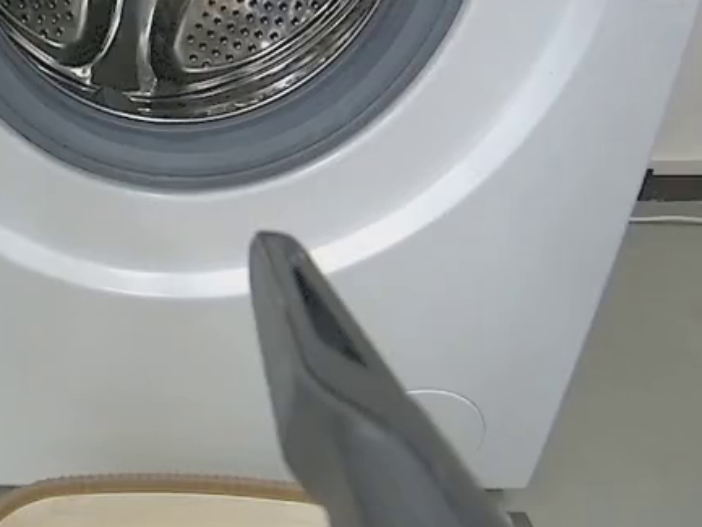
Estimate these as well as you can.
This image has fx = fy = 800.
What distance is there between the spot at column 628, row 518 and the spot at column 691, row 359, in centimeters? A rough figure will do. 27 centimeters.
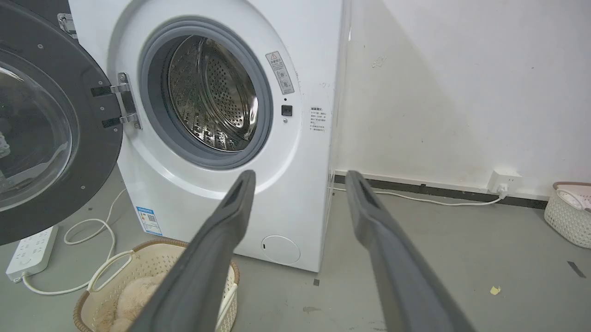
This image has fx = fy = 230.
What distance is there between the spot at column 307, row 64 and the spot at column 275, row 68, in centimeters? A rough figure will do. 7 centimeters.
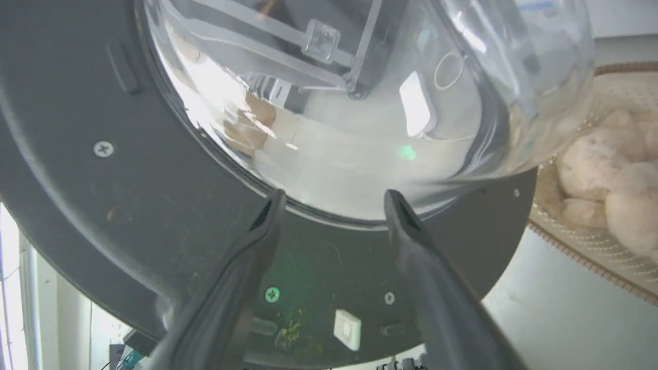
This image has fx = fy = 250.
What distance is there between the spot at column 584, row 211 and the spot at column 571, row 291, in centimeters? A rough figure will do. 16 centimeters.
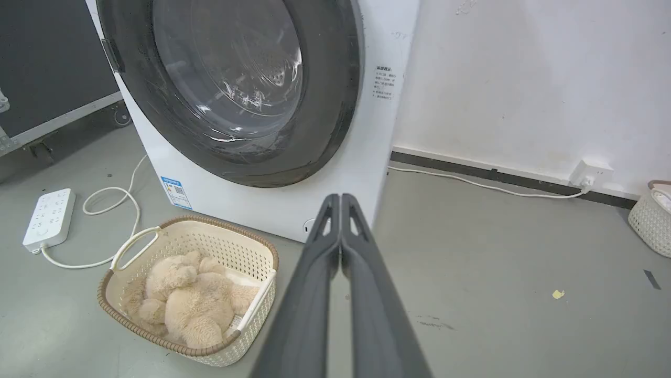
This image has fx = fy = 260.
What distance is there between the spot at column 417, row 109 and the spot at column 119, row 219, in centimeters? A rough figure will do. 103 centimeters.
